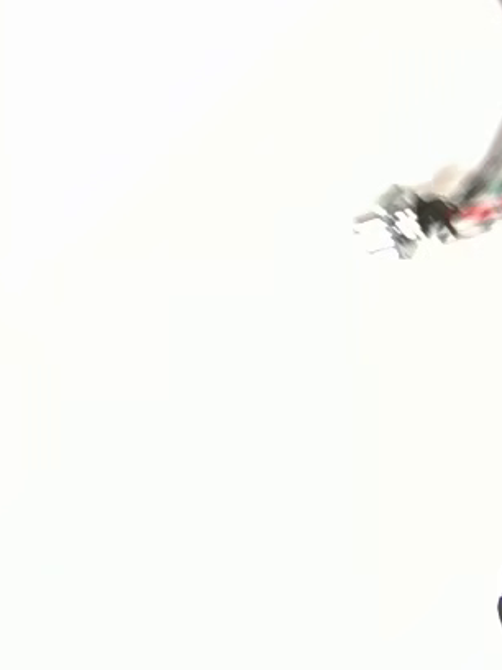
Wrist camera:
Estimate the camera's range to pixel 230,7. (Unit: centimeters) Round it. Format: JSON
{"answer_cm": 30}
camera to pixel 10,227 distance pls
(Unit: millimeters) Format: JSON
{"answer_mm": 374}
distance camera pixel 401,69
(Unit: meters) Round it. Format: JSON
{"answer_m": 0.30}
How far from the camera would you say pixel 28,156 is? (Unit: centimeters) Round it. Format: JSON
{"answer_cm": 35}
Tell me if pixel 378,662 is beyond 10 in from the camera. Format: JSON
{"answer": true}
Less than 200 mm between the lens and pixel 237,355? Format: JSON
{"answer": false}
